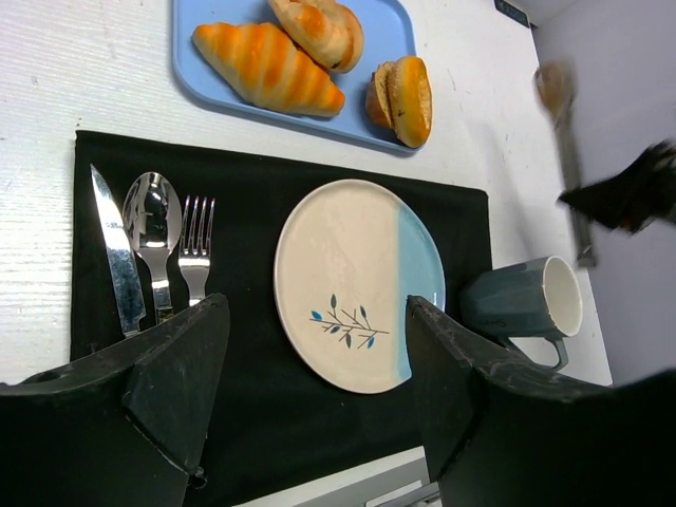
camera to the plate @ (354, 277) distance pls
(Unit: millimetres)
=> I'd estimate 407 millimetres.
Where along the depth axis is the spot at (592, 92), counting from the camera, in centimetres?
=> Estimated at 75.8 centimetres.
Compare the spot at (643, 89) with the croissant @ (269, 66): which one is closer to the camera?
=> Closer: the croissant @ (269, 66)
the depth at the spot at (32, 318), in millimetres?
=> I'd estimate 268 millimetres.
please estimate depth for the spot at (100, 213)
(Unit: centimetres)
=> Depth: 28.5 centimetres.
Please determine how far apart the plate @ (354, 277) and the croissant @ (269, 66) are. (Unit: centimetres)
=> 20.7 centimetres
